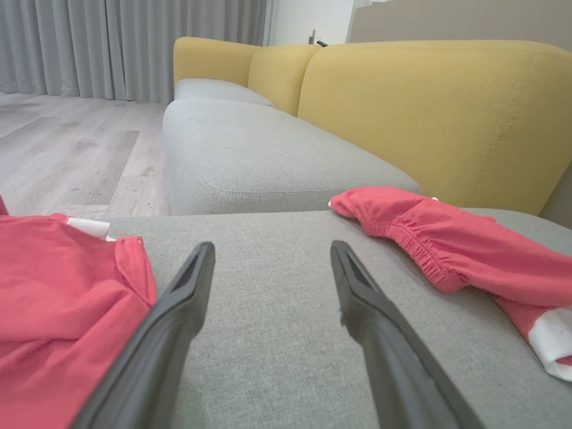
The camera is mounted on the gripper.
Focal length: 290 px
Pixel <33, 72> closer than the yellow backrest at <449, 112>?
No
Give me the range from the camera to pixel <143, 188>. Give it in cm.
~120.2 cm
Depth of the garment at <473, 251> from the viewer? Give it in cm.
~24.9 cm
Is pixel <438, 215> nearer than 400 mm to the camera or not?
Yes
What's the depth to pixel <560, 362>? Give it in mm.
~195 mm
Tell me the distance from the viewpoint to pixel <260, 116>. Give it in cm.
~104.3 cm
